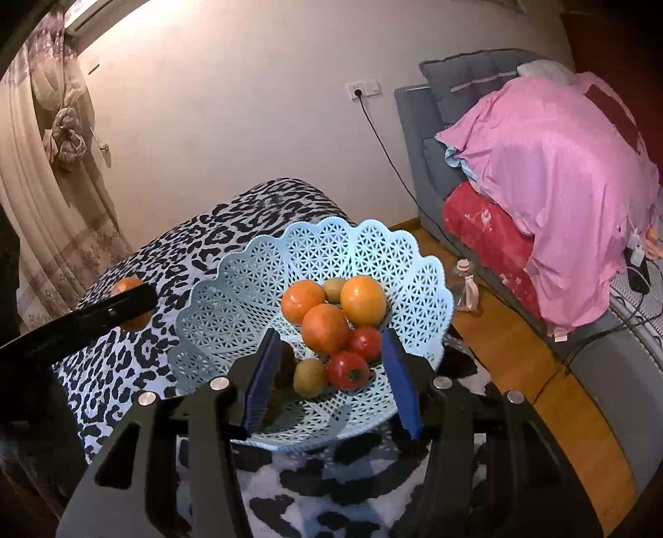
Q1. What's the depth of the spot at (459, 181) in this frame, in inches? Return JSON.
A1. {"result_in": 42.3}

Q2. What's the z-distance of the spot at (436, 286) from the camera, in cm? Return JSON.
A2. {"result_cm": 17.0}

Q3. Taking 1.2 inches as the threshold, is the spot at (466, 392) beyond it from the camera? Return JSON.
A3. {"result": true}

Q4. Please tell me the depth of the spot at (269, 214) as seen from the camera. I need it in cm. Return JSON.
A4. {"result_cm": 44.5}

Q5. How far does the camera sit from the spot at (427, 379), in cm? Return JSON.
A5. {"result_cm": 7.9}

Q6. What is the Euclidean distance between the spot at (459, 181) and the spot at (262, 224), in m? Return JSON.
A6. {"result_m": 1.061}

